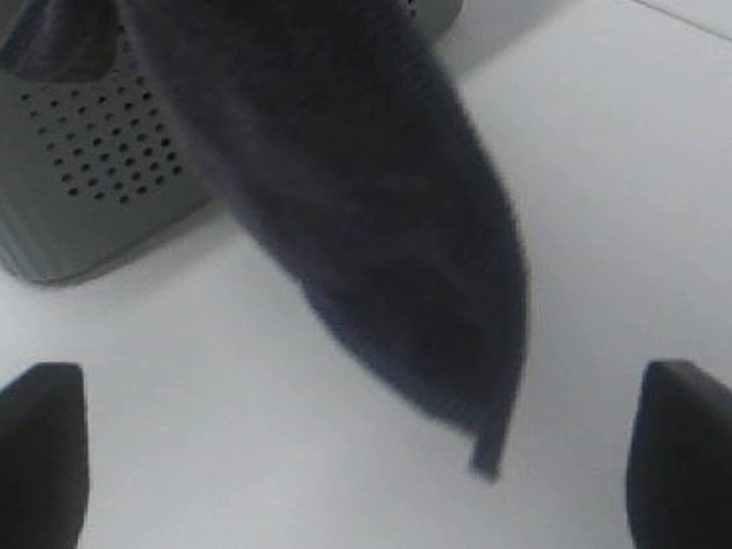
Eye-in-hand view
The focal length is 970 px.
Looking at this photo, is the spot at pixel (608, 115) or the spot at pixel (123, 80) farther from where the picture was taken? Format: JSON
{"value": "spot at pixel (608, 115)"}

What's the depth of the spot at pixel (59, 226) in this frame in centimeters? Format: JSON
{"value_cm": 49.9}

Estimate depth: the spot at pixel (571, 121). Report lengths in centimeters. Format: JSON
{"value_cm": 53.8}

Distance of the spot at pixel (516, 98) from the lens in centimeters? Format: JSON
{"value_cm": 55.8}

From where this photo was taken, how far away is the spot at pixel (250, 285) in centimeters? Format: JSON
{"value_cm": 49.8}

